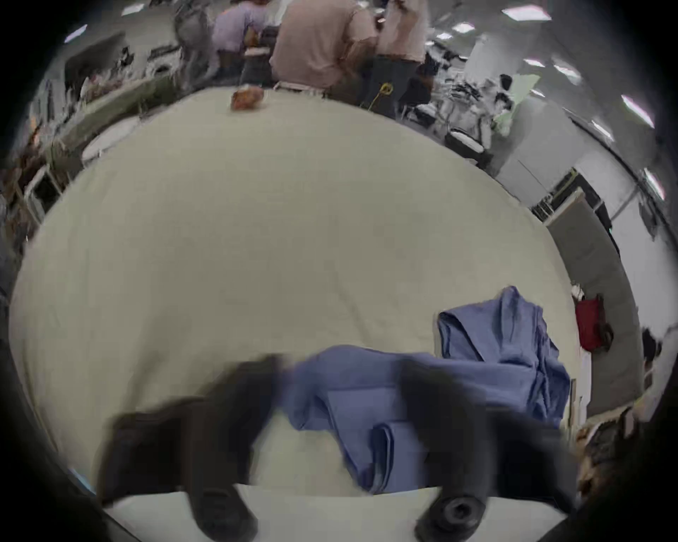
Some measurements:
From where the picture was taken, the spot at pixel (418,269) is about 11in away.
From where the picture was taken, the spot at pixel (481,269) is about 13in away.
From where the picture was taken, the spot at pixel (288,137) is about 14in away.
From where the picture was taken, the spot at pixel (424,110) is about 91in away.
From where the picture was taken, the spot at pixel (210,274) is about 7in away.
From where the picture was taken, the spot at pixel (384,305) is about 9in away.
